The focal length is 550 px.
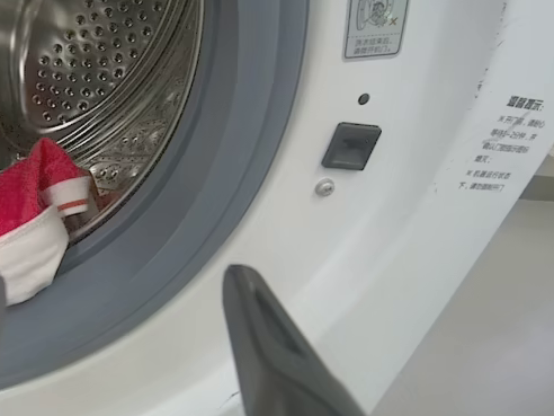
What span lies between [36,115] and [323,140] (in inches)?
15.15

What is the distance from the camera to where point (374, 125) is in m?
0.261

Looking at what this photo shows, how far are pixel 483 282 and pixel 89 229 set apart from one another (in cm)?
99.5

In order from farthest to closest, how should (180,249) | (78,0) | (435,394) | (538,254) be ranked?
(538,254) > (435,394) > (78,0) > (180,249)

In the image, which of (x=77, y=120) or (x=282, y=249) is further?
(x=77, y=120)

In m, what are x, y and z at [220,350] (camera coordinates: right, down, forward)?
(-0.032, 0.081, 0.315)

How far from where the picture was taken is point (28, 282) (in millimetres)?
269

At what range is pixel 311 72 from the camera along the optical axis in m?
0.231

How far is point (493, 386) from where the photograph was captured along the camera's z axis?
0.916m

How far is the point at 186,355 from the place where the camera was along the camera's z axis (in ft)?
1.015

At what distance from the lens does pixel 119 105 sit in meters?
0.521

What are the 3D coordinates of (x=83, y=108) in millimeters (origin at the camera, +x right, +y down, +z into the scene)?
(-195, -101, 536)

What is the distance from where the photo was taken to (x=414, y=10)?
232mm

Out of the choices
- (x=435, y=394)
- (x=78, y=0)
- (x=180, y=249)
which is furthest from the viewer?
(x=435, y=394)

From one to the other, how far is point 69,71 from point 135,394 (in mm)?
340

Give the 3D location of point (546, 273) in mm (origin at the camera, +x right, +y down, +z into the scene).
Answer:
(525, 131, 1272)

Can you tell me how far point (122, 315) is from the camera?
27.0 cm

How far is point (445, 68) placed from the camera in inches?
9.80

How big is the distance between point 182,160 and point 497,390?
2.612ft

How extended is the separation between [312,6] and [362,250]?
13.0cm

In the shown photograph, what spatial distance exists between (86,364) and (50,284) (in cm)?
4.8

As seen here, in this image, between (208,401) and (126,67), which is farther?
(126,67)

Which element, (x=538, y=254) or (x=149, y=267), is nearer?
(x=149, y=267)
